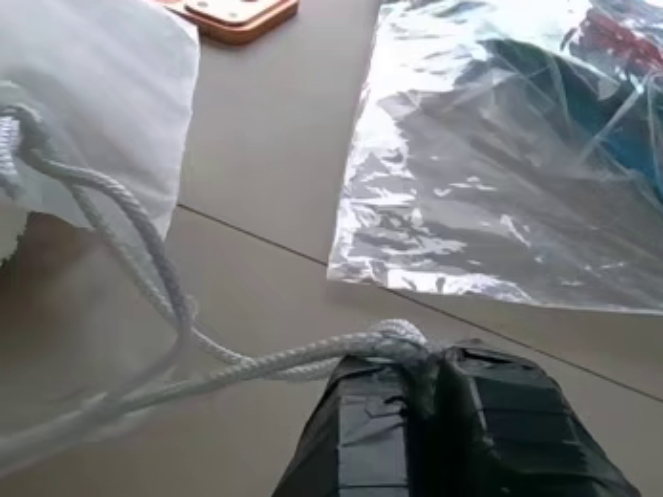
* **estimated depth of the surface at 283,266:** 240 millimeters
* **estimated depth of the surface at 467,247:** 261 millimeters
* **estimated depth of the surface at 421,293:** 242 millimeters
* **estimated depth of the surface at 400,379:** 83 millimeters
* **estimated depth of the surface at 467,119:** 305 millimeters
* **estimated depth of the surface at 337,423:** 73 millimeters
